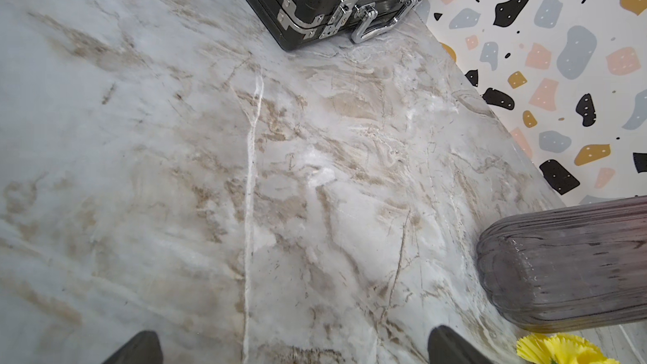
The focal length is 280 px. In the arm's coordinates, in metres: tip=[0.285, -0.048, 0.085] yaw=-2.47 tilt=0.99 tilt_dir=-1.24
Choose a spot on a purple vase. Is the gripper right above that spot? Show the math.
Purple vase: pixel (589, 265)
Going straight down, the gripper lands at: (230, 335)
Gap right in the image ≈ 0.253 m
Gap up in the image ≈ 0.043 m
Image right, in the arm's axes = (cos(yaw), sin(yaw)) = (cos(-2.47), sin(-2.47)) = (-0.783, -0.622)
Image up, in the arm's axes = (-sin(yaw), cos(yaw)) = (0.622, -0.783)
Move = gap right × image right + gap up × image up = 0.253 × (-0.783, -0.622) + 0.043 × (0.622, -0.783) = (-0.171, -0.191) m
Goal = tip + move = (0.285, -0.048) + (-0.171, -0.191) = (0.114, -0.239) m
Length of the move = √((-0.171)² + (-0.191)²) = 0.256 m
Lined up (within 0.02 m)? 0.256 ≥ 0.02, so no
